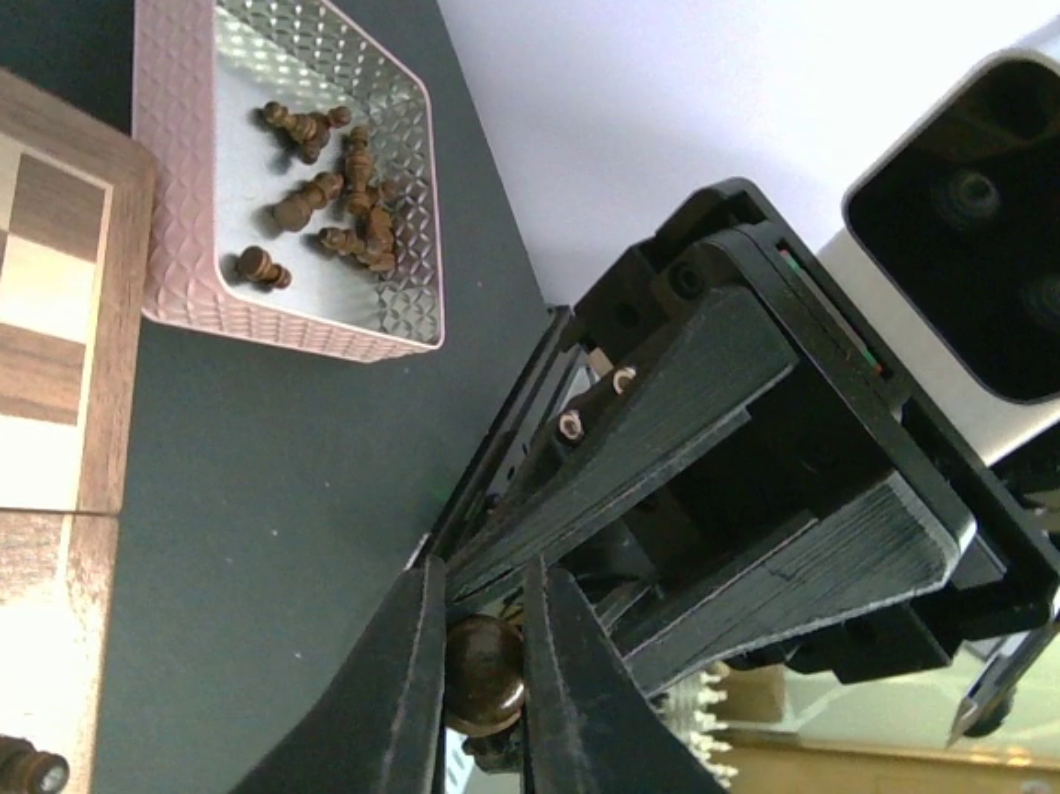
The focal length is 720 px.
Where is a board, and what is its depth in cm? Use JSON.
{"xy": [21, 197], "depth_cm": 23.6}
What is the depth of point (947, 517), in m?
0.119
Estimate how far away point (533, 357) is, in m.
0.664
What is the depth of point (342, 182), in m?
0.434
